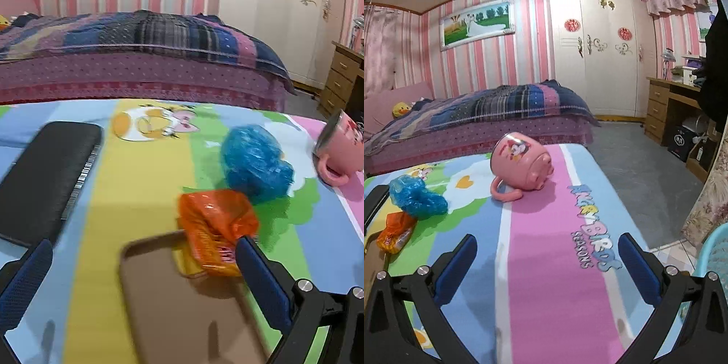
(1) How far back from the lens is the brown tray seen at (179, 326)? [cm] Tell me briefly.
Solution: It's roughly 12.4 cm from the lens.
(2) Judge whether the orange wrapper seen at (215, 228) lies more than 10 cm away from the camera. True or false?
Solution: true
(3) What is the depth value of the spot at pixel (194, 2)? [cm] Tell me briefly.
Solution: 207.5 cm from the camera.
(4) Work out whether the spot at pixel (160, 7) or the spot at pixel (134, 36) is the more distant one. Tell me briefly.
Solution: The farther one is the spot at pixel (160, 7).
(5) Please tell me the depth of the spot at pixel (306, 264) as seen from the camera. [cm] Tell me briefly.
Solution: Its depth is about 16.9 cm.
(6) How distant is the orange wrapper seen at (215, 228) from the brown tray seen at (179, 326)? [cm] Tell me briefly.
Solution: Looks like 7.4 cm.
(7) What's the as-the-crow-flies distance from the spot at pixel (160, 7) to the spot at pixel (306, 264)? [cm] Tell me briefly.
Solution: 290.6 cm or so.
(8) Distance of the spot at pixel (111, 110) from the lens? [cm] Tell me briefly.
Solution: 27.9 cm or so.
